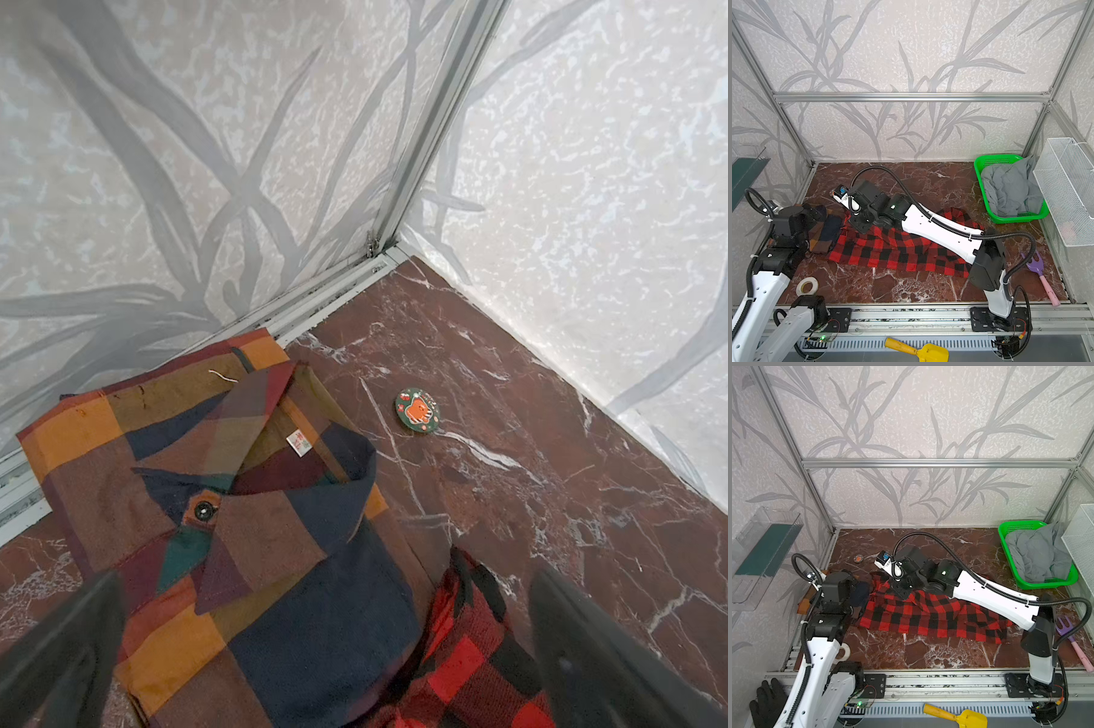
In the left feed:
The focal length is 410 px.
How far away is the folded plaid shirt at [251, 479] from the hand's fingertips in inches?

Approximately 8.4 inches.

